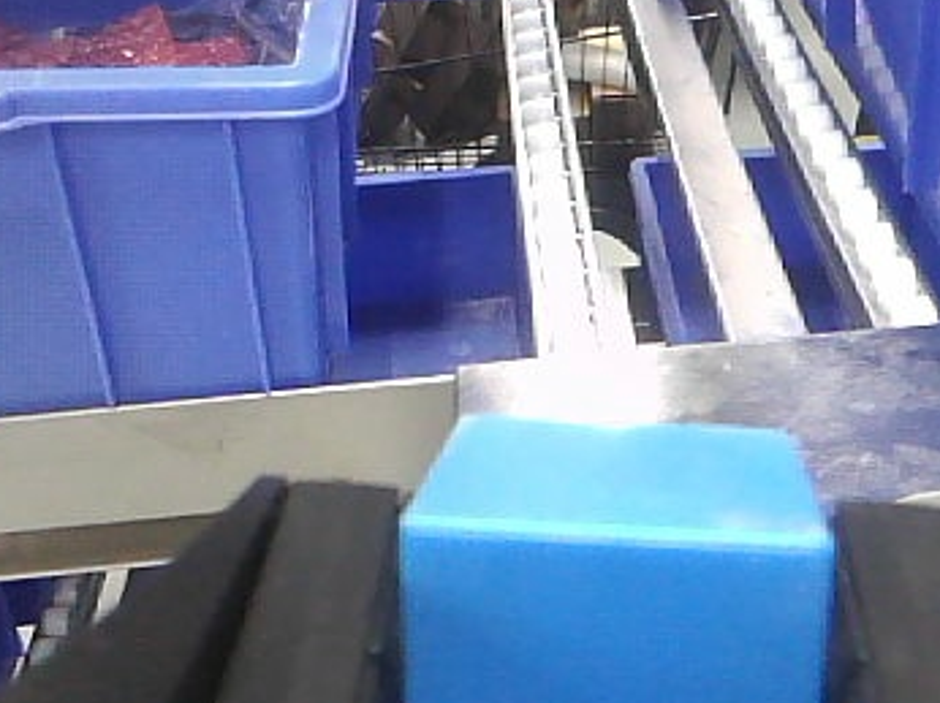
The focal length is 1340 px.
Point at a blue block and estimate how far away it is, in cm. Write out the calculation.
Location: (618, 590)
Endpoints: (408, 665), (818, 681)
Span in the image = √((818 − 408)² + (681 − 665)²) = 410 px
Real span ≈ 3.3 cm
Distance from the camera = focal length × real span / span in the image = 1340 × 3.3 / 410 = 10.8 cm
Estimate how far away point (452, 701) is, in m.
0.108
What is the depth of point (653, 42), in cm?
84.8
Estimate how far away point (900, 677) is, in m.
0.093
